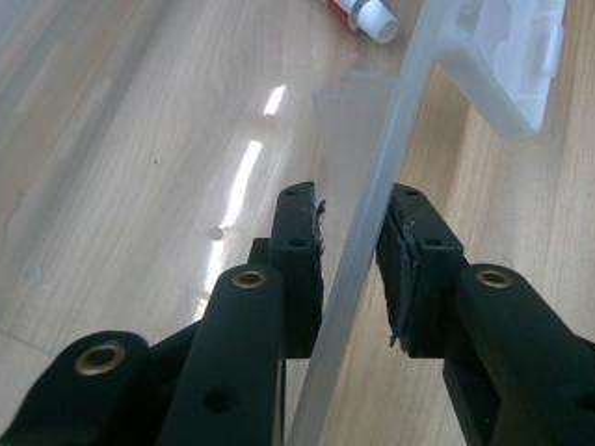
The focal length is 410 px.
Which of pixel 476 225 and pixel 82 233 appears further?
pixel 82 233

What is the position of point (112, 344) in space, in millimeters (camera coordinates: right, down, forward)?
(-28, 19, 63)

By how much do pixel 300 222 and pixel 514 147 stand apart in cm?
13.3

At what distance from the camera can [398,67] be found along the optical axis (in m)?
0.20

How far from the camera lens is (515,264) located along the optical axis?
0.519 feet

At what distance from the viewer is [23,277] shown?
19.3 cm

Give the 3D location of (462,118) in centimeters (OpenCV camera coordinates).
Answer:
(7.7, -4.9, 18.5)

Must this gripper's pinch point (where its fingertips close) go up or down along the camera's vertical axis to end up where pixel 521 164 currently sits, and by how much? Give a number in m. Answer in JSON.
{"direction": "up", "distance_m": 0.028}

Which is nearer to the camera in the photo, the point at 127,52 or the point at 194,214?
the point at 194,214

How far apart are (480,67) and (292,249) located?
66 mm

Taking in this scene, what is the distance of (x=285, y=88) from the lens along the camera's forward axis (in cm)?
20.6

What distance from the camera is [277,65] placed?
0.696 feet

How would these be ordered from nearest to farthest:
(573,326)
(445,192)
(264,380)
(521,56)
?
1. (264,380)
2. (521,56)
3. (573,326)
4. (445,192)

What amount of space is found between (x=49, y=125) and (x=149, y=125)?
0.191 feet

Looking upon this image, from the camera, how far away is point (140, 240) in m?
0.19

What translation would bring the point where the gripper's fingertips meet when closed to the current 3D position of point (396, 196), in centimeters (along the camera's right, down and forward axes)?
(0.9, -0.9, -1.3)

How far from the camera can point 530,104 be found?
114mm

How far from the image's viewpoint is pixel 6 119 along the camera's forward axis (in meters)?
0.23

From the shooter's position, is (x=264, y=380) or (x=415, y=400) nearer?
(x=264, y=380)

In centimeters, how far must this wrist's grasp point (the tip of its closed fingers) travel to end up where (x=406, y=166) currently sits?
8.2

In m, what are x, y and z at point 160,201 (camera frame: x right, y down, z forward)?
(-0.065, -0.010, 0.195)

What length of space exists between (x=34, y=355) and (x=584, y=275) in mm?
231

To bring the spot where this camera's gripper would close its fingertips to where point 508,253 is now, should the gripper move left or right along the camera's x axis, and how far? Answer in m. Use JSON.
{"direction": "right", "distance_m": 0.071}

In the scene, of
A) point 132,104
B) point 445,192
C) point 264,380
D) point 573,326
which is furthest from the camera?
point 132,104

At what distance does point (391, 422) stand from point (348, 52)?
0.17 m

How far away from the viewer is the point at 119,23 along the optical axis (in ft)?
0.79

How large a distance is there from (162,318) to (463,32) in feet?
0.50
